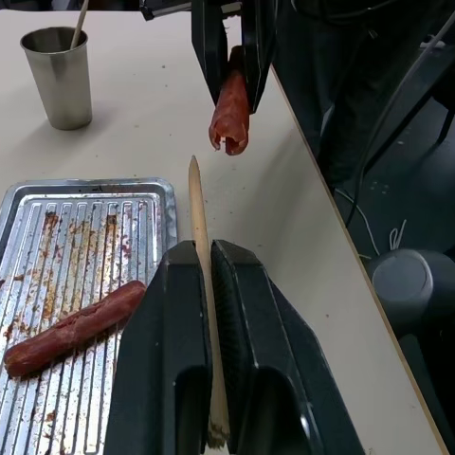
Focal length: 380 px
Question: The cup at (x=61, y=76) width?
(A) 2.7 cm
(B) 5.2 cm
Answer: B

